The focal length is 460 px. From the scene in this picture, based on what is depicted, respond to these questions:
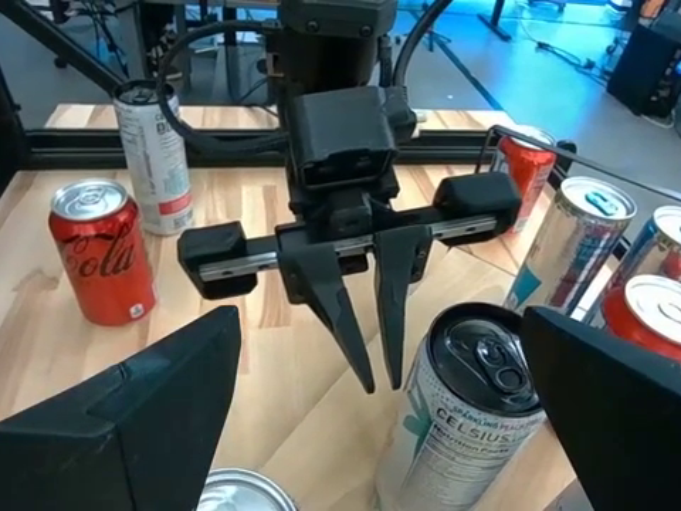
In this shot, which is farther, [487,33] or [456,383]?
[487,33]

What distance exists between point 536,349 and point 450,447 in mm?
105

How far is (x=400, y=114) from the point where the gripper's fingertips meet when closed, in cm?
13.2

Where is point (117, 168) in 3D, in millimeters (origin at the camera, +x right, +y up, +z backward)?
(-293, 115, -607)

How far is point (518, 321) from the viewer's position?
197mm

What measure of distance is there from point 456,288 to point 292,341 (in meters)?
0.159

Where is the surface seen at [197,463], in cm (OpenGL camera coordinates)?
(-2.6, -3.7, -8.3)

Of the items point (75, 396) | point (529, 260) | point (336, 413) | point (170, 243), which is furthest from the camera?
point (170, 243)

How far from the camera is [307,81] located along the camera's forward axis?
0.833ft

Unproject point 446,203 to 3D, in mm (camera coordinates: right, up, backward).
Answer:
(59, 29, -254)

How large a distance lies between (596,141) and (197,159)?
2.684 metres

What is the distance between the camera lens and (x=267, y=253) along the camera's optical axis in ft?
0.834

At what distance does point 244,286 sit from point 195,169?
0.397m

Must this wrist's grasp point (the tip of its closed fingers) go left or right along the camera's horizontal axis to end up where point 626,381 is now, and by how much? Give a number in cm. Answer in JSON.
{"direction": "right", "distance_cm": 3.3}

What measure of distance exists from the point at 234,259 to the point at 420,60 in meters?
3.552

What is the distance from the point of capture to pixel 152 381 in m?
0.069

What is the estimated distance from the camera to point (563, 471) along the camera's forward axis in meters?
0.308

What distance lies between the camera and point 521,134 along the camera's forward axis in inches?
20.12

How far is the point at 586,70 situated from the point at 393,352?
4058 mm

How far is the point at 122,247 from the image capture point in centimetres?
36.5

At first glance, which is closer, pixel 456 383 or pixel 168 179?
pixel 456 383

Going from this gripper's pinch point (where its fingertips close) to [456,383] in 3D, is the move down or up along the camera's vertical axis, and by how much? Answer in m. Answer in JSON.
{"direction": "down", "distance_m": 0.031}

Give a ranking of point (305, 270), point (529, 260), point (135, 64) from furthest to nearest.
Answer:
point (135, 64) → point (529, 260) → point (305, 270)

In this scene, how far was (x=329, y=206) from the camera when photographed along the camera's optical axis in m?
0.242

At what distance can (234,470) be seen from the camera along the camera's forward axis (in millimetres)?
174

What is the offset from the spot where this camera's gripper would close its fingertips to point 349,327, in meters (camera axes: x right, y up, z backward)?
(-0.008, -0.018, -0.120)

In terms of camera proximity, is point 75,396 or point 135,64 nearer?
point 75,396
